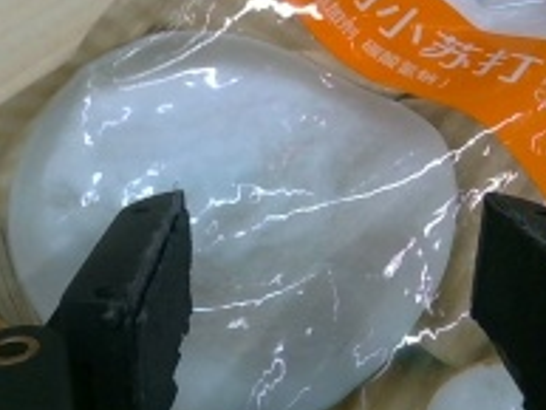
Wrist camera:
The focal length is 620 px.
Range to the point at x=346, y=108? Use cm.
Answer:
Roughly 13.9 centimeters from the viewpoint.
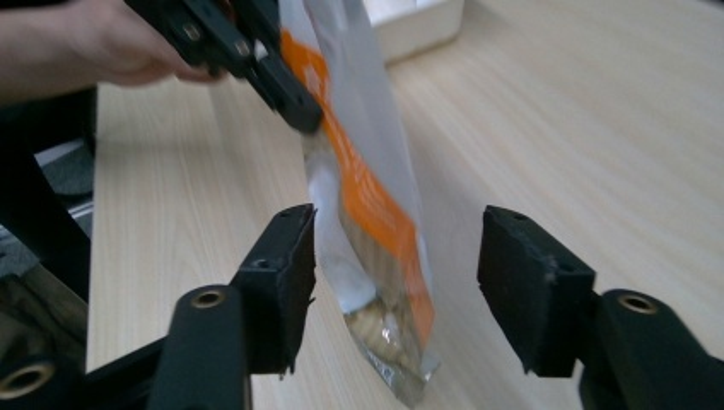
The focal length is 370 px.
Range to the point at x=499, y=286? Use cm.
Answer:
Roughly 9.2 centimeters from the viewpoint.
